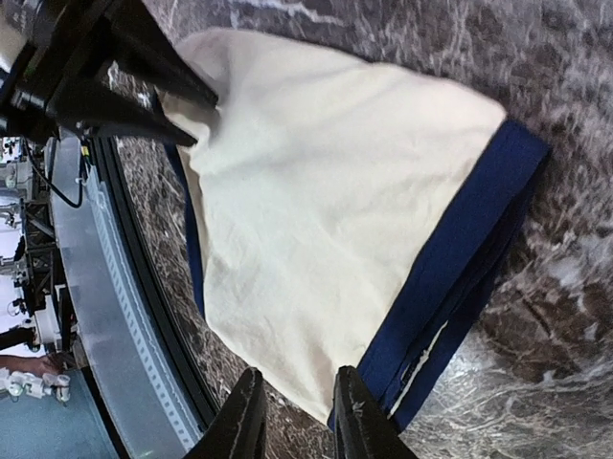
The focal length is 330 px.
Question: Could you estimate how far pixel (x=493, y=74) is from the camera?
[A] 93 millimetres
[B] 48 millimetres
Answer: [A] 93 millimetres

Question: Work out how far pixel (x=356, y=163) is from the camera's viewpoint.
[A] 61 millimetres
[B] 119 millimetres
Answer: [B] 119 millimetres

Question: How far away does pixel (x=578, y=199) sit from the point where this was shot?
[A] 121 millimetres
[B] 79 millimetres
[C] 52 millimetres
Answer: [B] 79 millimetres

Question: How far back from the lens is pixel (x=354, y=208)?
[A] 122 millimetres
[B] 86 millimetres
Answer: [A] 122 millimetres

